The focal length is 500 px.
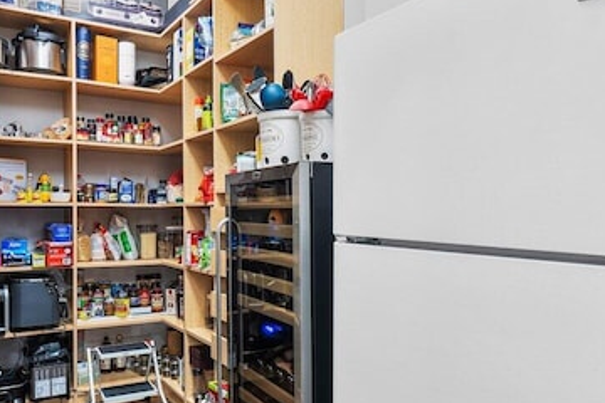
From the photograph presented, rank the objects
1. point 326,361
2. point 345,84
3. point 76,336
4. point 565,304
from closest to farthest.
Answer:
point 565,304 < point 345,84 < point 326,361 < point 76,336

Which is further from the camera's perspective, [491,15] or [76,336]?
[76,336]

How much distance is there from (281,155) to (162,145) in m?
2.07

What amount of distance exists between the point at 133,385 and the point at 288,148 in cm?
223

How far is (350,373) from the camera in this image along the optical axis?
117 cm

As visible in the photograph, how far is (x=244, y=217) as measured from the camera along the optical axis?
6.94 ft

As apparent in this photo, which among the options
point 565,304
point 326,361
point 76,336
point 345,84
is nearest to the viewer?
point 565,304

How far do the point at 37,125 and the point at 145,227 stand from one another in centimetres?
105

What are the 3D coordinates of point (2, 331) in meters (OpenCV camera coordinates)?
(-1.87, 0.81, 2.99)

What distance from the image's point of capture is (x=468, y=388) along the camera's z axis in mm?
876

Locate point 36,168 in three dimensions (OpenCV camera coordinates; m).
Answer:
(-1.89, -0.23, 3.49)

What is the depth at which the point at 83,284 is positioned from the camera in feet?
11.5

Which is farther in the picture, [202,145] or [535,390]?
[202,145]

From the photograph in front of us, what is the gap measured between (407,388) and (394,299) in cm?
18

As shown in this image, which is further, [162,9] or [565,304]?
[162,9]

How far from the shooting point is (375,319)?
3.59ft

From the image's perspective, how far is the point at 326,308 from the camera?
1667 millimetres

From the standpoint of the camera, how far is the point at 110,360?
11.6 ft

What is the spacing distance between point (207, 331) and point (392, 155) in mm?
2349

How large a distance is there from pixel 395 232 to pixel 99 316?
9.70 feet

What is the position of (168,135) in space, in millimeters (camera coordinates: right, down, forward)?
(-1084, -526, 4039)

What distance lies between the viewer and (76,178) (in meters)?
3.35

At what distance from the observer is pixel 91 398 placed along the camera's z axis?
9.64 ft
